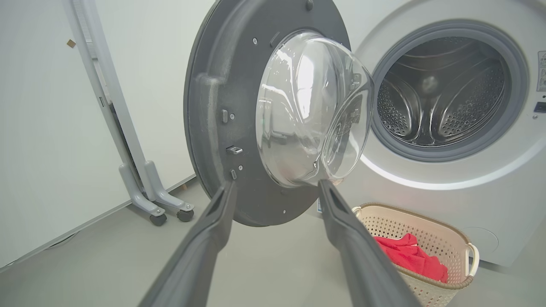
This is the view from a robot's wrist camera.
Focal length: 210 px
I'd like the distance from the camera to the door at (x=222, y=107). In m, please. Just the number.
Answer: 0.245
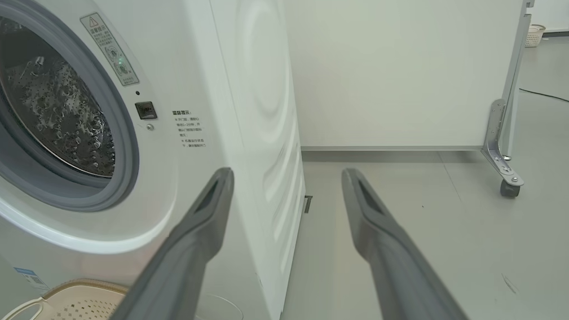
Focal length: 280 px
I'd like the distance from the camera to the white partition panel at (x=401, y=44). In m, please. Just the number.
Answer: 0.748
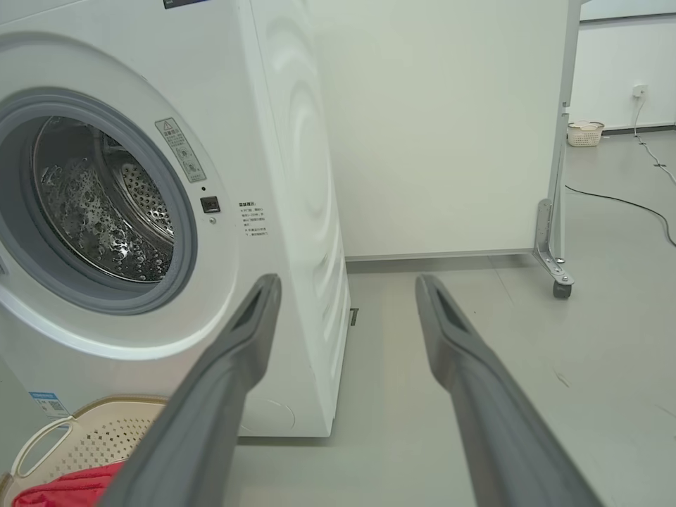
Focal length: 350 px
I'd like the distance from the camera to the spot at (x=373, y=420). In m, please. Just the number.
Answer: 0.636
